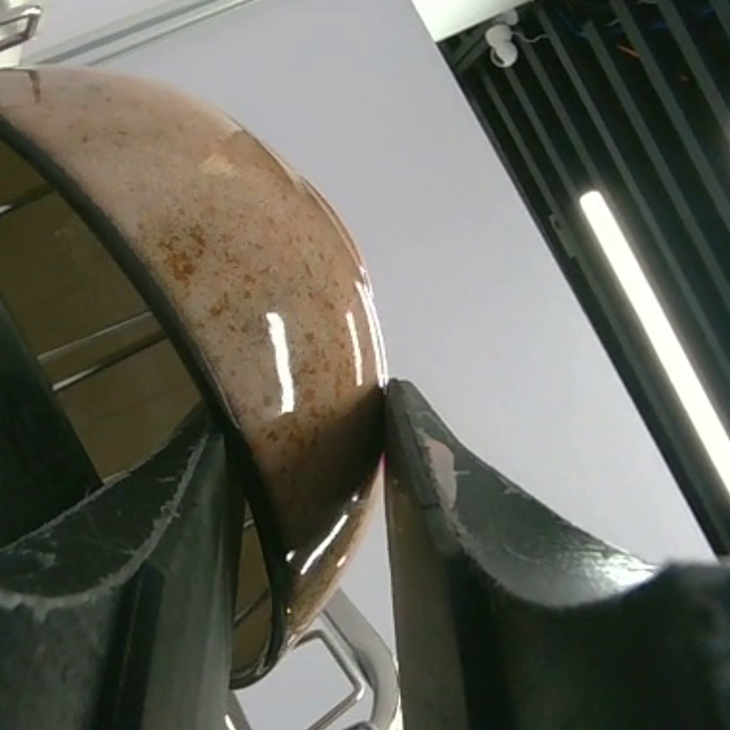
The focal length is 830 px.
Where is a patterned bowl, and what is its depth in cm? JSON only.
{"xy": [169, 257], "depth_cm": 11.5}
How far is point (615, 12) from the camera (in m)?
2.37
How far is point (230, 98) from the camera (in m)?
0.97
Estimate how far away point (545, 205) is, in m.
3.06
